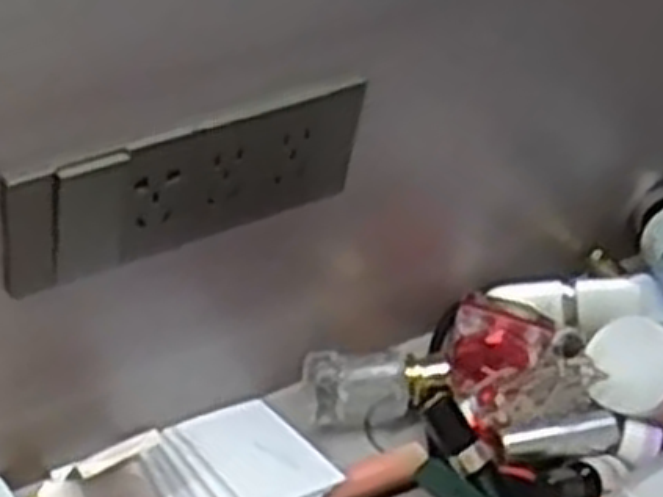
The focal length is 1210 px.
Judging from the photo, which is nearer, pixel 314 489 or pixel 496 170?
pixel 314 489

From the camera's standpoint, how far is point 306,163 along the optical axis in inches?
25.30

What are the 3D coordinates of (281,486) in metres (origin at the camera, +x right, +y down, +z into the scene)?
(-0.029, 0.137, 0.691)

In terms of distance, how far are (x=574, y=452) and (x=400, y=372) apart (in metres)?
0.111

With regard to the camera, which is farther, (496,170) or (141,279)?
(496,170)

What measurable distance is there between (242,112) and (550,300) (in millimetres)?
303

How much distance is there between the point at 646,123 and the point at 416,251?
17.7 centimetres

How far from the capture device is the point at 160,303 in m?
0.744

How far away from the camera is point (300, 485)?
0.695m

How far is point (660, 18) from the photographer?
30.81 inches

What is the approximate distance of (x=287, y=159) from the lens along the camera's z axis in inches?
24.54

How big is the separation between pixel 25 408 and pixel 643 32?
0.445 metres

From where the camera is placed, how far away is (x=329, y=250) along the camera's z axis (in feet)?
2.639

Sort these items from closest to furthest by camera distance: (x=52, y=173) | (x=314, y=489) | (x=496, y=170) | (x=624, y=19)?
(x=52, y=173) → (x=314, y=489) → (x=624, y=19) → (x=496, y=170)

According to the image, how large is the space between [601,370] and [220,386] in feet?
0.755

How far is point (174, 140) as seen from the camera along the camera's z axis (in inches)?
22.39

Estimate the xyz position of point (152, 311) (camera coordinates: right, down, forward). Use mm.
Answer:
(-111, 39, 740)

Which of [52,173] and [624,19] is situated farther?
[624,19]

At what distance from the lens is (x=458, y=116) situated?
2.867 ft

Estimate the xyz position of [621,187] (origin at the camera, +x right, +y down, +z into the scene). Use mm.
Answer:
(198, -41, 889)

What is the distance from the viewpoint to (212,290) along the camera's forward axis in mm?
764

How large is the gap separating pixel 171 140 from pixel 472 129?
1.170 ft

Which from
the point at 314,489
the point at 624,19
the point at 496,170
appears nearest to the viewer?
the point at 314,489
